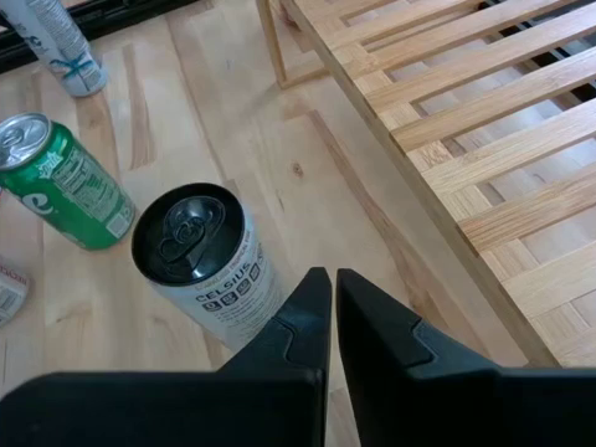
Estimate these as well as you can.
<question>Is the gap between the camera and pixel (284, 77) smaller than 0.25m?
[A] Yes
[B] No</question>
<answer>B</answer>
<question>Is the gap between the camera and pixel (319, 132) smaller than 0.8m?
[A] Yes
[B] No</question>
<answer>A</answer>
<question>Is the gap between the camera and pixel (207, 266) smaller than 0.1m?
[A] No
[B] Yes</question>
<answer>A</answer>
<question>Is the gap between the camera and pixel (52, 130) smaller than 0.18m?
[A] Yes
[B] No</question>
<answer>B</answer>
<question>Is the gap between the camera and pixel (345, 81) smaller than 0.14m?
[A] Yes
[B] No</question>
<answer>B</answer>
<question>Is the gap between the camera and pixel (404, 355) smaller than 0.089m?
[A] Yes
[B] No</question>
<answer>A</answer>
